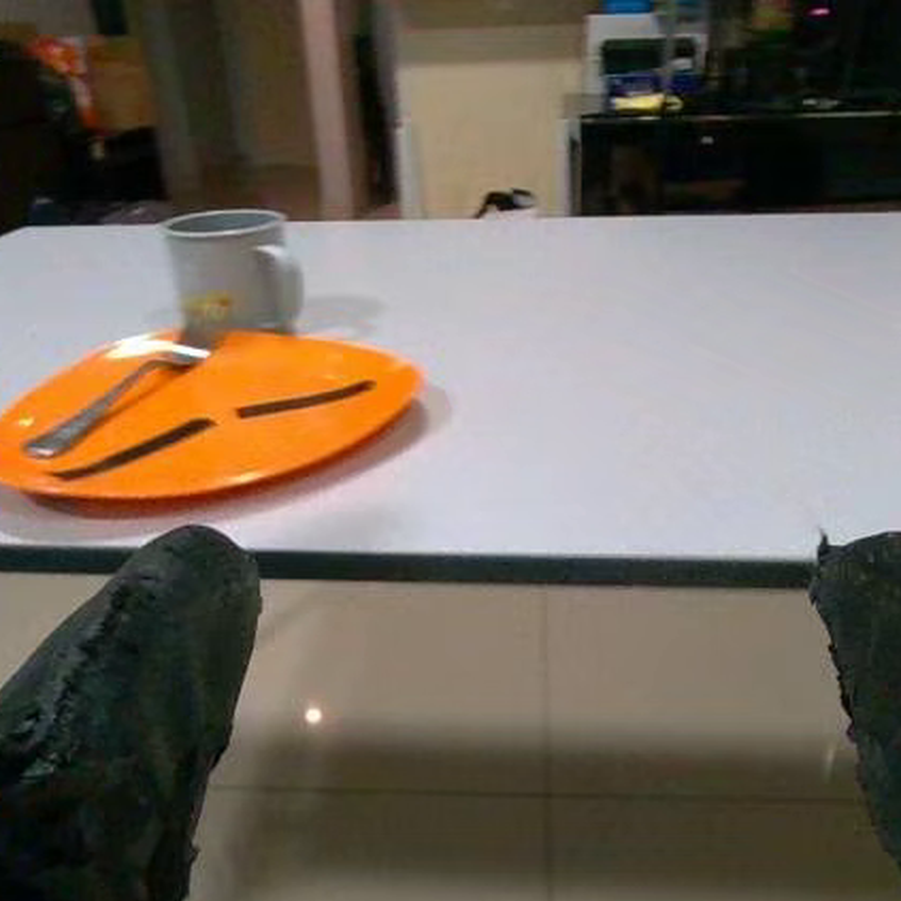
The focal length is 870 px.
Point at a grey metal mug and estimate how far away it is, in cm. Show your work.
Location: (235, 265)
Opposite edges: (176, 284), (295, 262)
Apparent size = √((295 - 176)² + (284 - 262)²) = 121 px
True size ≈ 7.6 cm
Distance from the camera = focal length × true size / apparent size = 870 × 7.6 / 121 = 54.6 cm
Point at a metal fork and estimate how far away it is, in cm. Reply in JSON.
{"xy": [107, 403], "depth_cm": 45.2}
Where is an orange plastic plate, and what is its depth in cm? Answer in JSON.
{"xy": [256, 407], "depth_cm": 44.8}
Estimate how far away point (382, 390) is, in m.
0.450
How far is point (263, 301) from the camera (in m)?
0.557
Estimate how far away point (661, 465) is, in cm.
38.6
